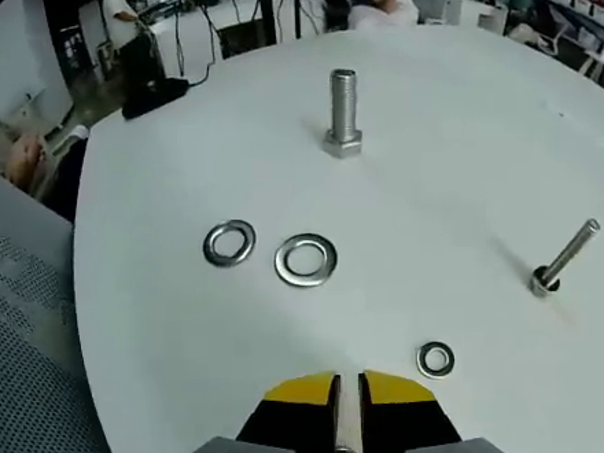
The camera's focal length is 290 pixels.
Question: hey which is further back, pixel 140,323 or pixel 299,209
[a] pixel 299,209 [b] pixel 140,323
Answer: a

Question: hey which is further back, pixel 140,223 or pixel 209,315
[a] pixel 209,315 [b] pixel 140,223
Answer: b

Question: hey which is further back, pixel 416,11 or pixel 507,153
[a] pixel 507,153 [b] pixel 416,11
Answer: b

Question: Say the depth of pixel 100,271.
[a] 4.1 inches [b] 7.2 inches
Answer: b

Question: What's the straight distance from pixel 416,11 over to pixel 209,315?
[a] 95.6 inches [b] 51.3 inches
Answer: a

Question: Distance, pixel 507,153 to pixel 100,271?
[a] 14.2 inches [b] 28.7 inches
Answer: a

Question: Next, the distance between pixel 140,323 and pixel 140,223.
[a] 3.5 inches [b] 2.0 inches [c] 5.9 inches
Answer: a

